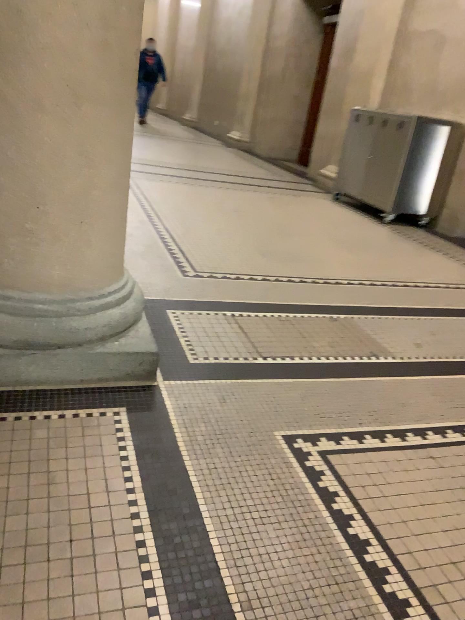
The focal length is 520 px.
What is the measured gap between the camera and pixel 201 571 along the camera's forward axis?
1.07m

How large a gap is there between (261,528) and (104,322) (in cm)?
82

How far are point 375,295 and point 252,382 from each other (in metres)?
1.40

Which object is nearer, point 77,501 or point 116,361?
point 77,501

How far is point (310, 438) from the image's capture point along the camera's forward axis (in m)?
1.56

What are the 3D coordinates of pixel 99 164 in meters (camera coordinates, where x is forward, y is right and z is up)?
(1.54, -0.40, 0.41)

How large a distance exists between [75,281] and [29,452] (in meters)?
0.56

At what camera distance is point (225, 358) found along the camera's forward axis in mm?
1956

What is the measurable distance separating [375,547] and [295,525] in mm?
190

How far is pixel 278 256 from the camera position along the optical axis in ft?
11.1

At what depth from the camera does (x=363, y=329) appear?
7.99 ft

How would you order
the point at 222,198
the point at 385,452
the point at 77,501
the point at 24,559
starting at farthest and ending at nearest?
1. the point at 222,198
2. the point at 385,452
3. the point at 77,501
4. the point at 24,559

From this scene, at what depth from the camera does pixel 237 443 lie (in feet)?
4.88

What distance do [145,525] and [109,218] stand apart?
0.94m

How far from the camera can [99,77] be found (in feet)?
4.70

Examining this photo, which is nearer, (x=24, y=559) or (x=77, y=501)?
(x=24, y=559)

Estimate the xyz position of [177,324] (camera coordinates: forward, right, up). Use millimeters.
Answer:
(2168, -230, -90)

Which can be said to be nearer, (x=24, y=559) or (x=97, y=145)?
(x=24, y=559)

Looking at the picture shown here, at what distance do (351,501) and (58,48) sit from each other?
1406 mm

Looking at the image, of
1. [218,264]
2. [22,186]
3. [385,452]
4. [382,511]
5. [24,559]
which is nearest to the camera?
[24,559]

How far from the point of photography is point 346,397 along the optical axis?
183 centimetres

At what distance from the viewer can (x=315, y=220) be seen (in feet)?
15.6

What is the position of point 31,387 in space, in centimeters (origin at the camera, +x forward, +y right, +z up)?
(160, -62, -26)
